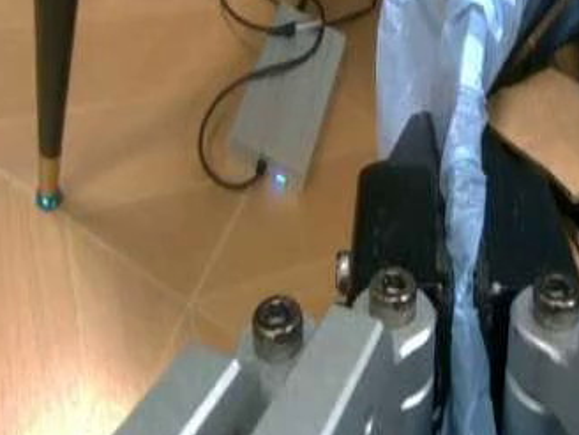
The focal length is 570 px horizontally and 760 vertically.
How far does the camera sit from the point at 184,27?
41.59 inches

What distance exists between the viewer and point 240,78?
40.76 inches

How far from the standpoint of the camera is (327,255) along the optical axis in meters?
0.948

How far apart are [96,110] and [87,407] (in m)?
0.350

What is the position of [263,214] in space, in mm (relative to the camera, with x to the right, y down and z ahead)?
(-37, -5, 954)

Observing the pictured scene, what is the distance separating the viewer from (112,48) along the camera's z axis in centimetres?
101.5

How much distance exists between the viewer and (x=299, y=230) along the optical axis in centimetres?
95.5

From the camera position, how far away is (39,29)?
0.658 metres

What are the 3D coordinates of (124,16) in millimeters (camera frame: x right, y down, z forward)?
(-281, -263, 1043)

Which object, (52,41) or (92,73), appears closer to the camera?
(52,41)

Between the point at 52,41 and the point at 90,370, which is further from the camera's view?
the point at 90,370

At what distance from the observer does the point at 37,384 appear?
32.17 inches

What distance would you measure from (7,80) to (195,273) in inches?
14.59

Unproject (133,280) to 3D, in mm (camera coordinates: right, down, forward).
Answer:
(-217, 65, 884)

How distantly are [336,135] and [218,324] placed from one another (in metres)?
0.330

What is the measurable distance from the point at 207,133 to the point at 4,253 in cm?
30.9

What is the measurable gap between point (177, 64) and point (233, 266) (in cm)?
29.5

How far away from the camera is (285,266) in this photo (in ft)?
3.050

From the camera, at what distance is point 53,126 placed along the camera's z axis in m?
0.768

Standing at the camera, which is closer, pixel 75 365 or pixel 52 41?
pixel 52 41

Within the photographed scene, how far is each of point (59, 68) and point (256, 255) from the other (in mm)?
358
